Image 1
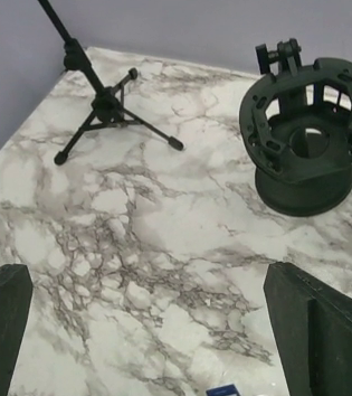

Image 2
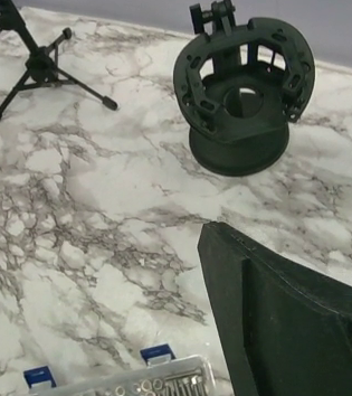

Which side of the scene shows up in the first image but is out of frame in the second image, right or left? left
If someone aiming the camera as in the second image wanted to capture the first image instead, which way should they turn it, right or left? left
